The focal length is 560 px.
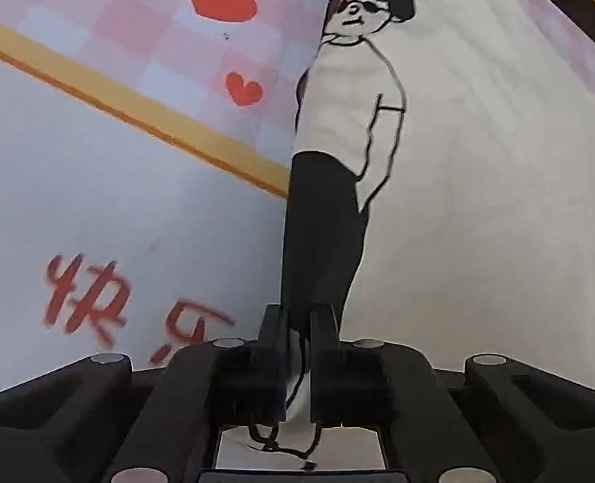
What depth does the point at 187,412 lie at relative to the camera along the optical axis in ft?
0.26

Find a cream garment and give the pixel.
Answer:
(492,153)

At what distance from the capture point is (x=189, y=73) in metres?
0.21

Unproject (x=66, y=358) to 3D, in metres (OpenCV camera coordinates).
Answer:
(-0.068, 0.036, 0.154)

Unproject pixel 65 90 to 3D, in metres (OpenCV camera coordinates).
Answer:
(-0.083, -0.052, 0.182)

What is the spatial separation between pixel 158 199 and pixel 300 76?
94 mm

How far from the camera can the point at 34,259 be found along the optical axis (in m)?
0.16

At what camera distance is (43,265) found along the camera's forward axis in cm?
16.0

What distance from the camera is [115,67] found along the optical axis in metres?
0.20

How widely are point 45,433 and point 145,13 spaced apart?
0.615ft

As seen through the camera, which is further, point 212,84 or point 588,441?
point 212,84

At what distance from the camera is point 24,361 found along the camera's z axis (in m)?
0.15

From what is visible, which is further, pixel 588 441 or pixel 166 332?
pixel 166 332

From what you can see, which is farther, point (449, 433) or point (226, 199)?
point (226, 199)

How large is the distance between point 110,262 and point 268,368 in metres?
0.09

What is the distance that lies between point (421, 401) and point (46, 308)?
11.9 cm

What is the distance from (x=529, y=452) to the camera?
0.229 feet

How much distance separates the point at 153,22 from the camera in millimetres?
211
